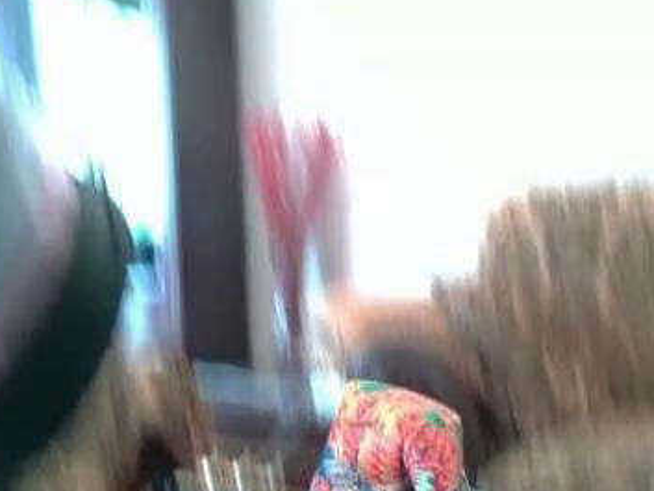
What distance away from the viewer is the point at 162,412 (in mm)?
1092

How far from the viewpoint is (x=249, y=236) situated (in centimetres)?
254.8

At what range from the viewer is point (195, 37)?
2.35 meters

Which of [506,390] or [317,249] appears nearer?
[506,390]

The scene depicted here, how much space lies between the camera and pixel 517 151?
1.93m

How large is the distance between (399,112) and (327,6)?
1.473ft

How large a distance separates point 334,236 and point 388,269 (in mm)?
242

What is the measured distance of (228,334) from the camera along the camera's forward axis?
94.86 inches

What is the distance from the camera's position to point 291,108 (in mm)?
2428

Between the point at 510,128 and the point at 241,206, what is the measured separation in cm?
111.5

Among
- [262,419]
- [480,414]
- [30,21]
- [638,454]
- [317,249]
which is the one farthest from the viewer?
[30,21]

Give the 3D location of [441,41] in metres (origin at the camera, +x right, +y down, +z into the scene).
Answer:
(0.400, -0.524, 2.090)

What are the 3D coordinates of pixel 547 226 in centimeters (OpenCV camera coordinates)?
(60.6, -4.0, 160.5)

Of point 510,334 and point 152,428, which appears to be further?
point 510,334

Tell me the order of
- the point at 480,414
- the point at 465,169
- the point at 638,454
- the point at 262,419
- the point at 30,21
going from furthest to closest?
the point at 30,21 → the point at 465,169 → the point at 262,419 → the point at 480,414 → the point at 638,454

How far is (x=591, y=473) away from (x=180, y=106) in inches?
67.71

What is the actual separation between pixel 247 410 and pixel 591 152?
46.11 inches

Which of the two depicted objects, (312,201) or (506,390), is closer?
(506,390)

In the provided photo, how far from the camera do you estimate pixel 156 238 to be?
2.26m

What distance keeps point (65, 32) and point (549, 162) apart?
1.92 metres

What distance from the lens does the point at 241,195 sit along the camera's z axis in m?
2.53

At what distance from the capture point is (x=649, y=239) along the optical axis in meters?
1.46

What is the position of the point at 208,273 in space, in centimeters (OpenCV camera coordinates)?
(-44.0, 8.2, 234.5)
